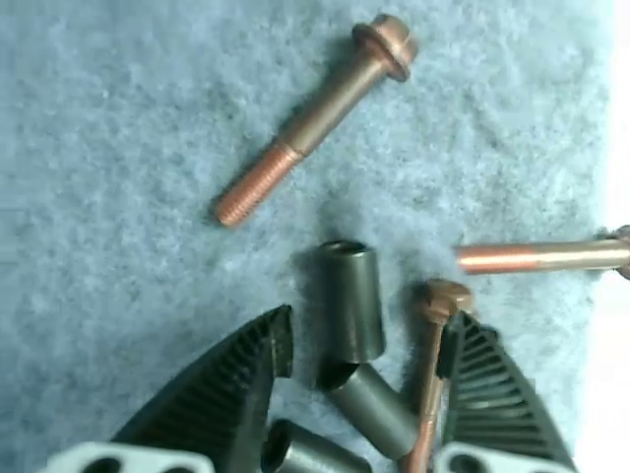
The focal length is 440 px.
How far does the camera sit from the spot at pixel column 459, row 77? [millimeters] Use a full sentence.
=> The spot at pixel column 459, row 77 sits 139 mm from the camera.
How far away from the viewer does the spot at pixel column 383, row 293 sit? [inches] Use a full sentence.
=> The range from the camera to the spot at pixel column 383, row 293 is 5.8 in.
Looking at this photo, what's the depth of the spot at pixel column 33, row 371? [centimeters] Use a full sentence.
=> The distance from the camera to the spot at pixel column 33, row 371 is 12.5 cm.
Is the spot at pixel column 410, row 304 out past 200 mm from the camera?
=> No.
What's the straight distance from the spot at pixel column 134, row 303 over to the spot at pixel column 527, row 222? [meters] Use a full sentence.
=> The distance separating the spot at pixel column 134, row 303 and the spot at pixel column 527, row 222 is roughly 0.130 m.
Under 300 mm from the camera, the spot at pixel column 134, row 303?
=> Yes.
